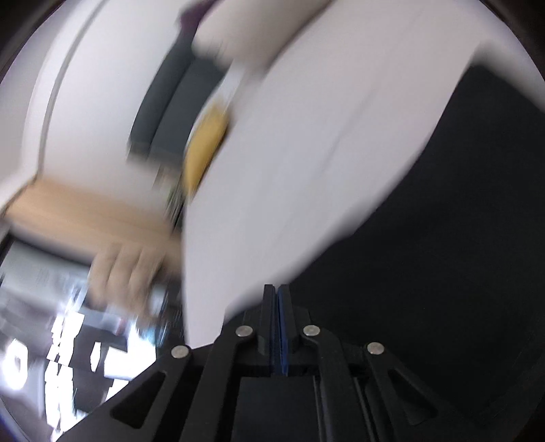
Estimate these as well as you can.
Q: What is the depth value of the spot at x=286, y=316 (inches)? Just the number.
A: 3.5
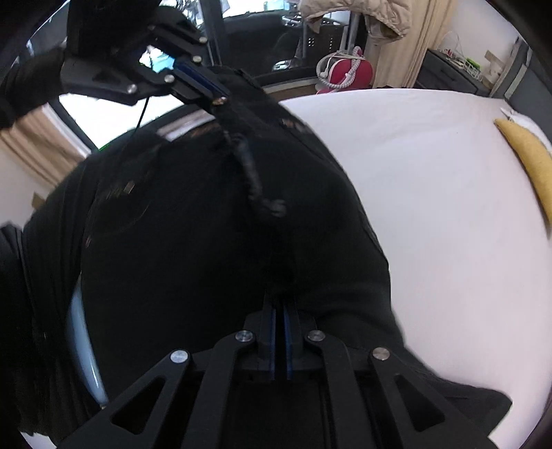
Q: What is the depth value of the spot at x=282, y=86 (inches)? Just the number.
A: 44.3
